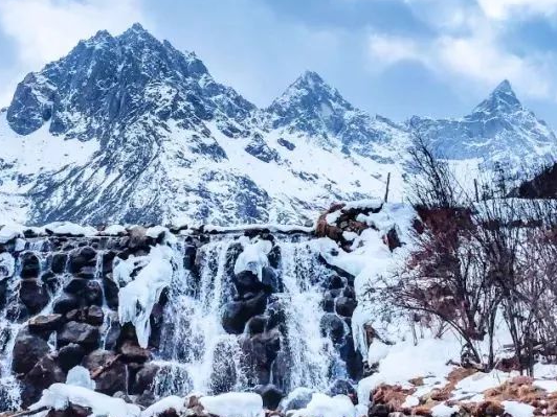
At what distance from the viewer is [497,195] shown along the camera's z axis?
2894 cm

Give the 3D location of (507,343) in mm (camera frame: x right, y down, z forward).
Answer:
(7119, 4204, 23442)

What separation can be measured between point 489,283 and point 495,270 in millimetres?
1307

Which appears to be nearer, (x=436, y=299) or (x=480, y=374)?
(x=480, y=374)

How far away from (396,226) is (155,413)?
14.0 metres

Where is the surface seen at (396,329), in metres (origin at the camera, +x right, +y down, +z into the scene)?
(4.10, 4.24, 26.05)

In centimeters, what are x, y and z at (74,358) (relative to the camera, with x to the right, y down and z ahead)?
(-763, 564, 2722)

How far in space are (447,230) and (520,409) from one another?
29.2 feet

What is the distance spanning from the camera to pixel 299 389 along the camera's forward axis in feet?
83.1

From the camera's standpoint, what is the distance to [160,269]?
1196 inches

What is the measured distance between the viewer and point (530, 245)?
22.2 m

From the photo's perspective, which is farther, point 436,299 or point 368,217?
point 368,217

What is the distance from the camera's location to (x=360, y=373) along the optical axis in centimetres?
2719

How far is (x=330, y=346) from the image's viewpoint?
2812cm

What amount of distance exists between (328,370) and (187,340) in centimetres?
567

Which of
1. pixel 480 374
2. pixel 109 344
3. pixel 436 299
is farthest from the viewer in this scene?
pixel 109 344

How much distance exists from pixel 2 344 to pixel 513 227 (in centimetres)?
1913

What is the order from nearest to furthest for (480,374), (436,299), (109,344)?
(480,374) < (436,299) < (109,344)

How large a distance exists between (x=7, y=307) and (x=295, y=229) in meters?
12.8

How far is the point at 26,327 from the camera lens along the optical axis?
27.8 meters

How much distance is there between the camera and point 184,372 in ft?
90.8

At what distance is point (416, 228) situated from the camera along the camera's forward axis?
2793cm

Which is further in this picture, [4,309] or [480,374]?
[4,309]
